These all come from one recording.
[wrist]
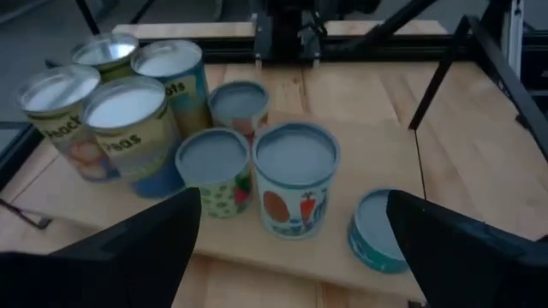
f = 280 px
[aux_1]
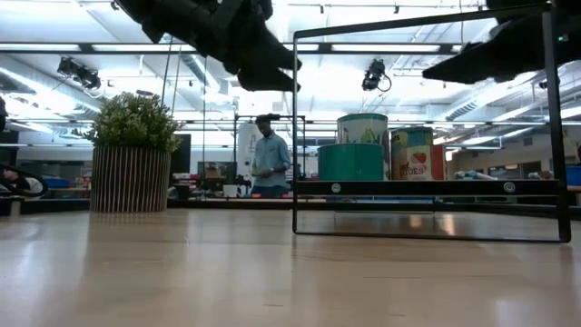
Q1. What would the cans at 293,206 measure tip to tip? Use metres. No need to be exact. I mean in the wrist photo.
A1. 0.10 meters

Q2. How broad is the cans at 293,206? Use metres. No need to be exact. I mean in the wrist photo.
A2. 0.06 meters

